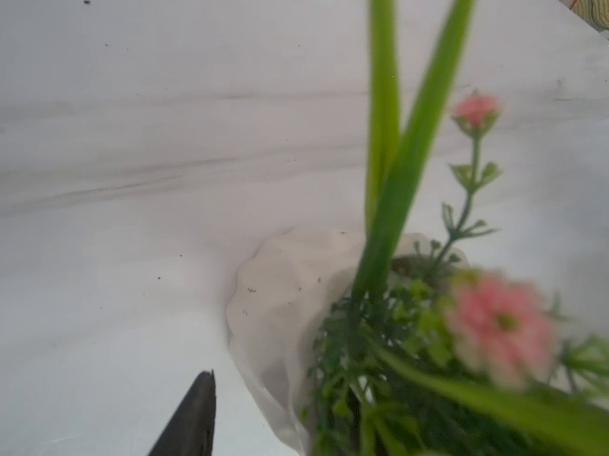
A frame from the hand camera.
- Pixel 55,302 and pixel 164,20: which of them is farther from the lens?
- Pixel 164,20 lies farther out.
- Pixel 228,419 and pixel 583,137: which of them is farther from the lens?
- Pixel 583,137 lies farther out.
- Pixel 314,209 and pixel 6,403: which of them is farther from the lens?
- Pixel 314,209 lies farther out.
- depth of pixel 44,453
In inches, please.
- Roughly 4.8 inches.
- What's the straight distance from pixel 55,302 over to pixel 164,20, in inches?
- Approximately 5.4 inches.
